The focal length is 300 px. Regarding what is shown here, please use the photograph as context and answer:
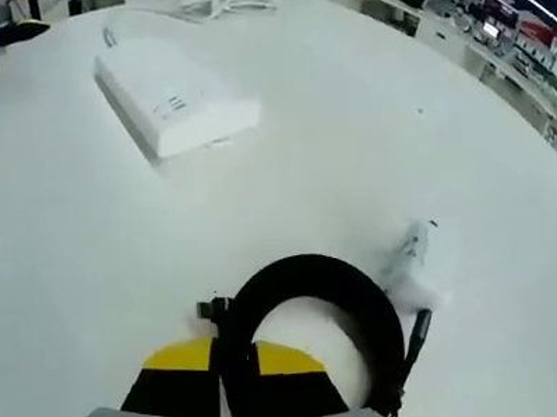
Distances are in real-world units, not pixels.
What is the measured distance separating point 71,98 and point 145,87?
0.374 feet

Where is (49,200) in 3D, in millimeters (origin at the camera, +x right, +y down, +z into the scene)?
(-170, -7, 172)

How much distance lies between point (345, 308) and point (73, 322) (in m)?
0.159

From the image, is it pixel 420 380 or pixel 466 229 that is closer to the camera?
pixel 420 380

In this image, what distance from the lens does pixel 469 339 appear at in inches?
6.92

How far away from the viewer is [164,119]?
21.0 centimetres

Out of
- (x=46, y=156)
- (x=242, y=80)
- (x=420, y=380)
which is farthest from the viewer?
(x=242, y=80)

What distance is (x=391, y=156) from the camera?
296 millimetres

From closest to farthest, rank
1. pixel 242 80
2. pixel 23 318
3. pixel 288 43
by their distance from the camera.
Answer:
pixel 23 318
pixel 242 80
pixel 288 43

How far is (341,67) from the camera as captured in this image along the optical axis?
1.451 feet

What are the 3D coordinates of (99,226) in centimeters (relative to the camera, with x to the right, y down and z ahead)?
(-11.8, 1.2, 17.1)

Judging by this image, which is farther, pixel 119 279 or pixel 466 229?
pixel 466 229

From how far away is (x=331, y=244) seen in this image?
8.05 inches

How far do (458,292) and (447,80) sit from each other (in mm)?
630

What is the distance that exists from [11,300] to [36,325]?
2.8 centimetres

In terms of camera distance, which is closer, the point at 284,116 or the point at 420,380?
the point at 420,380

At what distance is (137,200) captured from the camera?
19.2 centimetres

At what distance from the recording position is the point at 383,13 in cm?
247.3

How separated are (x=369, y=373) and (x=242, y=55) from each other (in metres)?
0.418

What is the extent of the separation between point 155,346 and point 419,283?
14.4cm

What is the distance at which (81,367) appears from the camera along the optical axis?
0.371 ft

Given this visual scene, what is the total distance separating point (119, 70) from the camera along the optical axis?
258mm

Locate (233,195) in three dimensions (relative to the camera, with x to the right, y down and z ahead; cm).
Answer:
(-3.3, -0.9, 21.4)
